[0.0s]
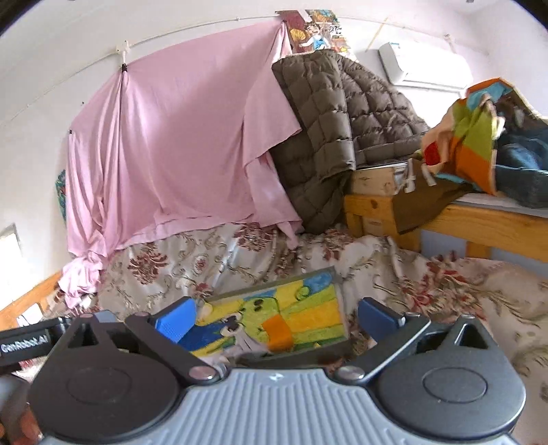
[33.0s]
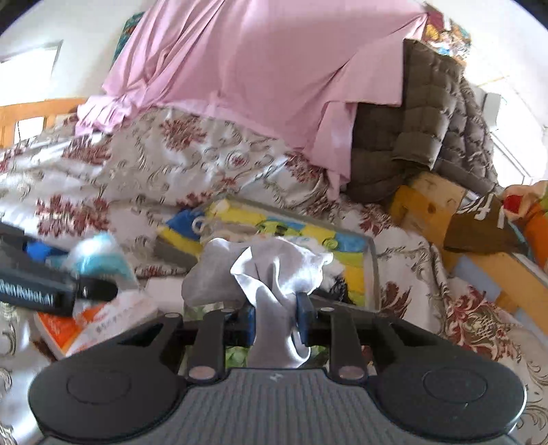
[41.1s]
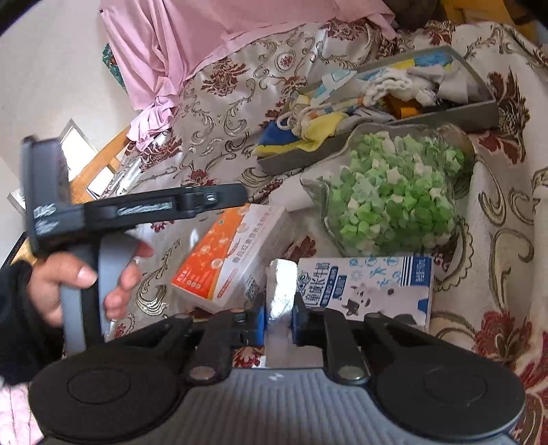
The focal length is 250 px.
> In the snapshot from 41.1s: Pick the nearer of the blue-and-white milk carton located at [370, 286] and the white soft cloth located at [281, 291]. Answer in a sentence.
The white soft cloth is nearer the lens.
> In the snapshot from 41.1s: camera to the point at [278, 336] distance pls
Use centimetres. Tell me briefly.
About 11.5 cm.
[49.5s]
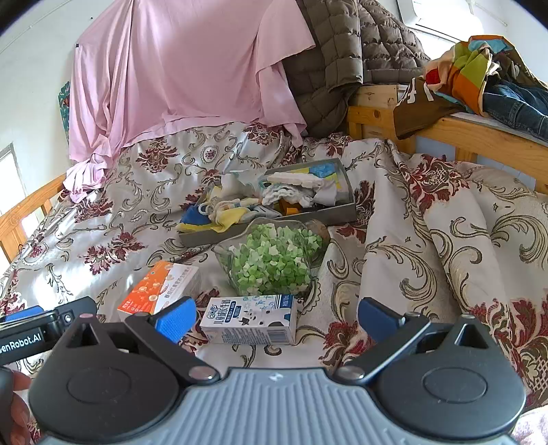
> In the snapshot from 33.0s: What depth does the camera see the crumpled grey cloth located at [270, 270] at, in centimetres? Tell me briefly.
13.5 cm from the camera.
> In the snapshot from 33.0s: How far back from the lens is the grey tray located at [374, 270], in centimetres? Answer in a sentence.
It's roughly 42.9 cm from the lens.
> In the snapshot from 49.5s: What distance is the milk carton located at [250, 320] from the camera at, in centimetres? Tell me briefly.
Roughly 28.2 cm.
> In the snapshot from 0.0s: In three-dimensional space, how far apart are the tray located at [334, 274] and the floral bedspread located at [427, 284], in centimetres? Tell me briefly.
Roughly 26.4 cm.
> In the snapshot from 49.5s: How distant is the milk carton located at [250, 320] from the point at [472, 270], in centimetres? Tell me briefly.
Close to 25.2 cm.
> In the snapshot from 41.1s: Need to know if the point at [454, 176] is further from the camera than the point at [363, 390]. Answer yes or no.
Yes
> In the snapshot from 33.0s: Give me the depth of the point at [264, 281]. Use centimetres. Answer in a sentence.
The camera is 13.2 cm from the point at [264, 281].
